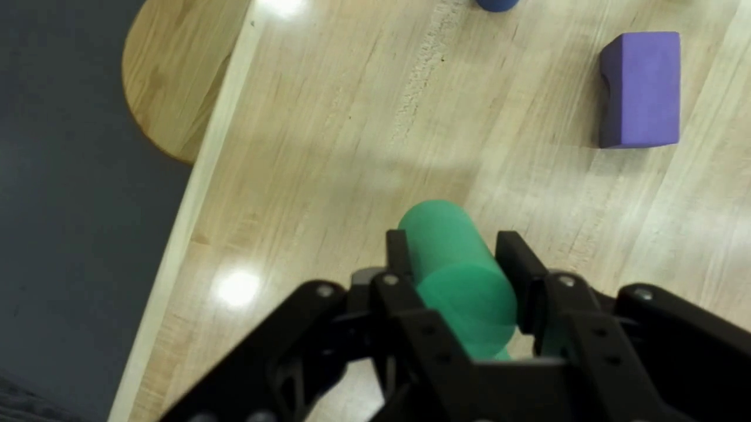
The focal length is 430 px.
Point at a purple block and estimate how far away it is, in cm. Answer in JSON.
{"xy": [649, 91], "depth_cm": 29.5}
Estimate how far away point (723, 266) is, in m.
0.33
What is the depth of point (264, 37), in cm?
37.3
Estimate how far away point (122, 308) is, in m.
1.51
